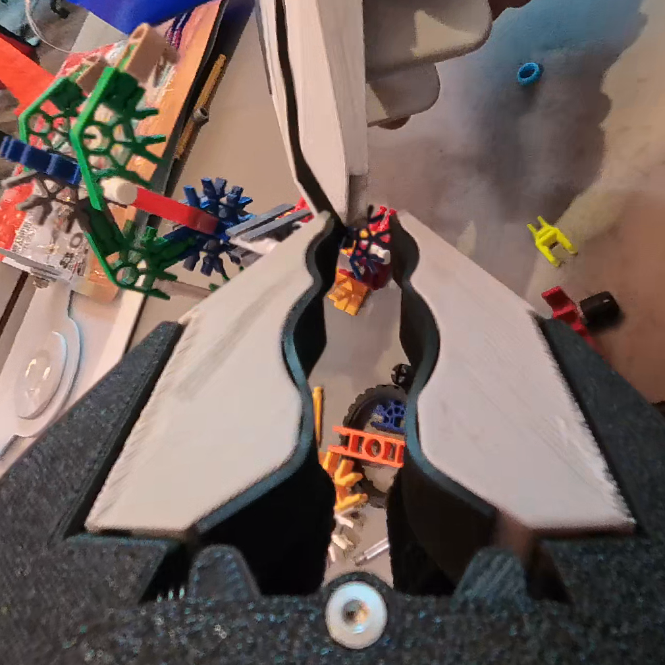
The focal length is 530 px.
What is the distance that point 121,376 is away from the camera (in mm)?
88

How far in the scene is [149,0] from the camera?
453mm

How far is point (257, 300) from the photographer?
0.334 feet

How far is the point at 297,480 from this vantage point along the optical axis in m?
0.073

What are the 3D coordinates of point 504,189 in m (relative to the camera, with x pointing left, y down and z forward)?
(-0.071, -0.060, 0.207)

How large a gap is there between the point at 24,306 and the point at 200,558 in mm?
487

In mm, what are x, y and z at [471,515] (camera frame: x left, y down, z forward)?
(-18, 22, 68)

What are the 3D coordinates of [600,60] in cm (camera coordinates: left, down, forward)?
(-10.7, -10.9, 19.2)

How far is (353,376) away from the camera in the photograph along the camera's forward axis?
0.231 meters

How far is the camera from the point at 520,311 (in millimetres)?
96

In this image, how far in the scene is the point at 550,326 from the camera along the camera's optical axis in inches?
3.62

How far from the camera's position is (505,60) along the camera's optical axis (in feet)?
0.727

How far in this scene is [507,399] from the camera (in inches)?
3.14
